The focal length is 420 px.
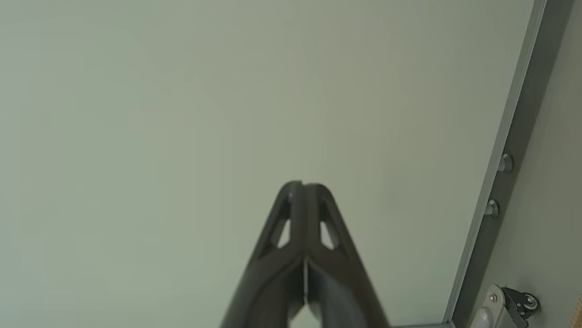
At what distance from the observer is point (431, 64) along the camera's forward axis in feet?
2.104

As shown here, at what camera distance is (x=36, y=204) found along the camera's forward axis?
2.296ft

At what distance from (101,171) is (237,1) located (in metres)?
0.354

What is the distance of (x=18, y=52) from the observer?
581mm

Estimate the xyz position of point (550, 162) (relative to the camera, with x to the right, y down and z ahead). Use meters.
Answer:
(0.435, -0.002, 0.688)

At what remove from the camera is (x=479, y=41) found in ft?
2.060

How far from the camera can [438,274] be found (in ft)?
2.833

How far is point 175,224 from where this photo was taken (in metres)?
0.746

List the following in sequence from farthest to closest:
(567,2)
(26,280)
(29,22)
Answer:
(26,280)
(567,2)
(29,22)

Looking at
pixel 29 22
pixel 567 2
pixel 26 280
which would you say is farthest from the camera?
pixel 26 280

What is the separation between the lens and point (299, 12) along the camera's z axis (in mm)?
590

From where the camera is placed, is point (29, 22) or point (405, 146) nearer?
point (29, 22)

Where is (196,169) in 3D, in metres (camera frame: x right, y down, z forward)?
(-0.159, 0.010, 0.697)

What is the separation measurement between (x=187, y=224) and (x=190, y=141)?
0.166 m

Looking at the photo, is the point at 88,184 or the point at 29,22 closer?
the point at 29,22

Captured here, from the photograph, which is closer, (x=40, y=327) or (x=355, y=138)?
(x=355, y=138)

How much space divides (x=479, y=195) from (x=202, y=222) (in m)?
0.516

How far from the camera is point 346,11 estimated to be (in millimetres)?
594

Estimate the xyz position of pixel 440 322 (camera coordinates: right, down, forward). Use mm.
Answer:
(339, 359, 935)

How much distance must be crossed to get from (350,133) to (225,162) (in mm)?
215

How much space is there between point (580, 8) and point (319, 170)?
47.3 cm

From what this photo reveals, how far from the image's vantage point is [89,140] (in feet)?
2.142

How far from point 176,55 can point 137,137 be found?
5.92 inches
